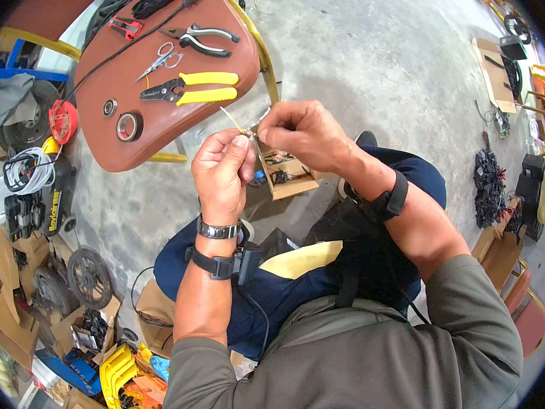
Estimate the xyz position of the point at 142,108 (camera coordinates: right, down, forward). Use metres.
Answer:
(-0.211, -0.159, 0.270)

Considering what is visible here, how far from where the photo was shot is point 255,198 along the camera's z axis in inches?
30.48

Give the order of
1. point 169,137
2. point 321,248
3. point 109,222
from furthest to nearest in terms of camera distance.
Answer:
1. point 109,222
2. point 321,248
3. point 169,137

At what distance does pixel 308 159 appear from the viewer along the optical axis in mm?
234

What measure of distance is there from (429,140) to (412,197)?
0.720 m

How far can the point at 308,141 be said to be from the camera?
0.224m

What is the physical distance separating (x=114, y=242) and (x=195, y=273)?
94.7 centimetres

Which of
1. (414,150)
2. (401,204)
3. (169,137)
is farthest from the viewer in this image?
(414,150)

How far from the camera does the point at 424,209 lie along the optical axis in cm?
22.8

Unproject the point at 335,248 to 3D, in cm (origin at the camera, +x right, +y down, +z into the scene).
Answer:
(17.0, 11.8, 53.5)

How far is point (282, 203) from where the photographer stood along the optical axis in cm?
78.5

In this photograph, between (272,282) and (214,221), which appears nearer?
(214,221)

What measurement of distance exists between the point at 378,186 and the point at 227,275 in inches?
9.35

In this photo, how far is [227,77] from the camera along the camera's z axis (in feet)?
0.835

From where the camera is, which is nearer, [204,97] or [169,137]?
[204,97]

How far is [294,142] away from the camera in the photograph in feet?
0.744

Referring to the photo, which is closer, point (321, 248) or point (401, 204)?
point (401, 204)

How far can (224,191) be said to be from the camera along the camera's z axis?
247 mm

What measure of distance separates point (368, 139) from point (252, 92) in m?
0.447

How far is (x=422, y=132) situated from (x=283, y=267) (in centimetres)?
78.1

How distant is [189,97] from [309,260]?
465mm

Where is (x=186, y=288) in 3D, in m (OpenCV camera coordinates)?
(-0.128, 0.127, 0.278)

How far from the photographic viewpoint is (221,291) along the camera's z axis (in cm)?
29.0
